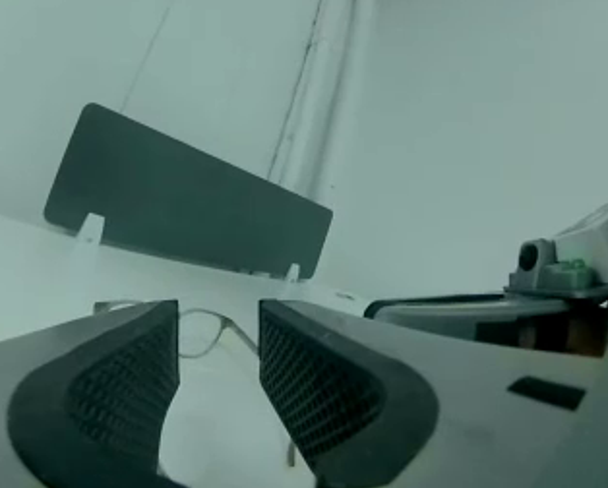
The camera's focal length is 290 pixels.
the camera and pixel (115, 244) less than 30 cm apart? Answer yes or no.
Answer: No
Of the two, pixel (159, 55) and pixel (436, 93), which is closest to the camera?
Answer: Pixel (159, 55)
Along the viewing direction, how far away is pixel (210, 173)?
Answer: 62.8 cm
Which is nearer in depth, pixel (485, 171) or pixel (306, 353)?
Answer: Pixel (306, 353)
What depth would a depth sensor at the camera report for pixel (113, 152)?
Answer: 44.7 cm
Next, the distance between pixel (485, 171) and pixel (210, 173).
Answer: 88.2 cm
